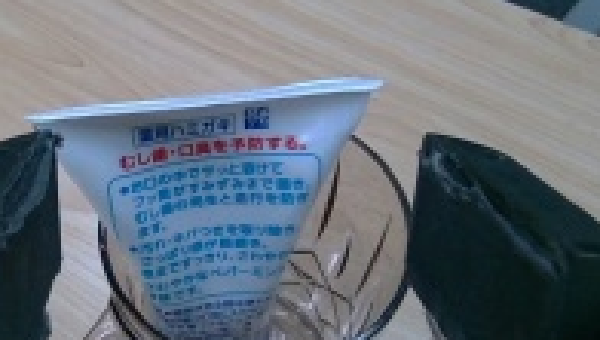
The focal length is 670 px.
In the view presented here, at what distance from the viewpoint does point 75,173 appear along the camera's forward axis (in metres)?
0.117

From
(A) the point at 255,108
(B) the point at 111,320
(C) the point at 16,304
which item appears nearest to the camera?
(C) the point at 16,304

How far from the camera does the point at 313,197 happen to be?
0.132m

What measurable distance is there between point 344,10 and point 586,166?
0.468ft

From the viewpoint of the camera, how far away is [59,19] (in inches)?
13.70

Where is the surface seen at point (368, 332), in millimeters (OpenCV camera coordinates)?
(14, 35, 149)

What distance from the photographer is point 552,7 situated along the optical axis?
4.679ft

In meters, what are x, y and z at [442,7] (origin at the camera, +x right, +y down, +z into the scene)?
(0.075, -0.089, 0.380)

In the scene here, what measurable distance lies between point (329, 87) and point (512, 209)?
44 mm

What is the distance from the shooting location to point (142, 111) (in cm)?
11.3

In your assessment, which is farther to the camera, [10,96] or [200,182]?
[10,96]

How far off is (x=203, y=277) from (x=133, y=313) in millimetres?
22

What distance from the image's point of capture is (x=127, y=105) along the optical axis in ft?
0.370

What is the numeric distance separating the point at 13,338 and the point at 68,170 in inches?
1.76

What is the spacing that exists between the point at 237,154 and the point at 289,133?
11mm

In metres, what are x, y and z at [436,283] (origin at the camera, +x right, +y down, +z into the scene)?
(0.019, 0.016, 0.100)

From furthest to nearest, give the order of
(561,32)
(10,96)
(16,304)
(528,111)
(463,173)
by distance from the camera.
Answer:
(561,32), (528,111), (10,96), (463,173), (16,304)

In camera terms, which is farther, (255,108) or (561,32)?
(561,32)

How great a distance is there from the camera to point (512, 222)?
8.5cm

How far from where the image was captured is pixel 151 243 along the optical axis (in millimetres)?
127

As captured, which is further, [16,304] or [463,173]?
[463,173]

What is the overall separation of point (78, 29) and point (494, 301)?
30.9cm

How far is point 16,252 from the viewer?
0.244 ft
